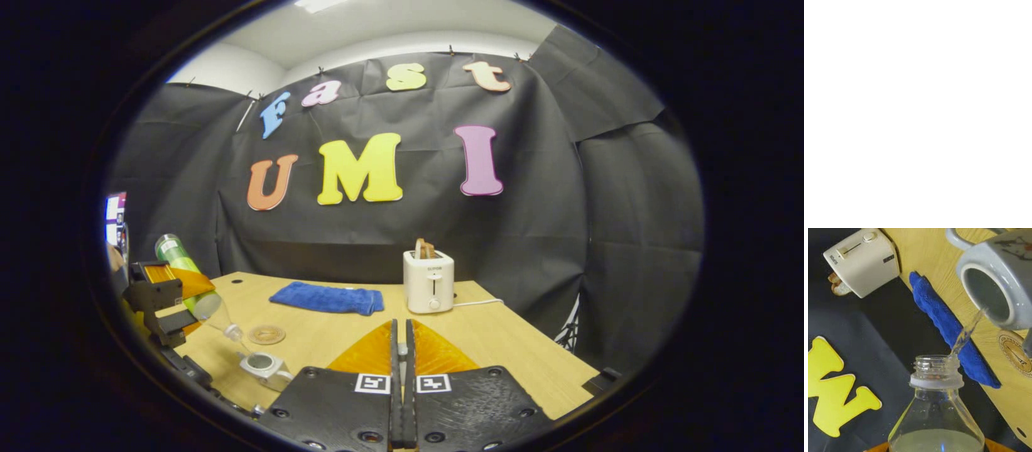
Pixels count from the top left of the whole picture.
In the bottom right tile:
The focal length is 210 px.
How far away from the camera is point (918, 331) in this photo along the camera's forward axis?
0.628 m

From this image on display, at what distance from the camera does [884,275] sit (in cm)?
48.6

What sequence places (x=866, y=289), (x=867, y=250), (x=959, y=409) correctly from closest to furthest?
(x=959, y=409) < (x=867, y=250) < (x=866, y=289)

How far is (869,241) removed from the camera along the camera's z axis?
0.400 m

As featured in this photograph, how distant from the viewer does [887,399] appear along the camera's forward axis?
2.080 ft

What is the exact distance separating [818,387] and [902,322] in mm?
376

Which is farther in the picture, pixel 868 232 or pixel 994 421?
pixel 994 421

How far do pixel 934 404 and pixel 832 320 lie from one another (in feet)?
1.931

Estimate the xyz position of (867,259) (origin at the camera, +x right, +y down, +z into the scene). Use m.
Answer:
(-0.117, -0.201, 0.409)

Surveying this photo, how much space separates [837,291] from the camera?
0.597 m

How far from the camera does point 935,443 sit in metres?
0.094

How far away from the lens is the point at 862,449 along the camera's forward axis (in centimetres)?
65.0

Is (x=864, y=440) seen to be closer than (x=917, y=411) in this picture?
No

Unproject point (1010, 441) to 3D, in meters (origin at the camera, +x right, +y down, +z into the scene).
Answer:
(0.373, 0.476, 0.691)

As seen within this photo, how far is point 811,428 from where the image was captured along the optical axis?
0.623m

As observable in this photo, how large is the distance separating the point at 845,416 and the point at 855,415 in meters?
0.036

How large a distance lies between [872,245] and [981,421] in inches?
28.80
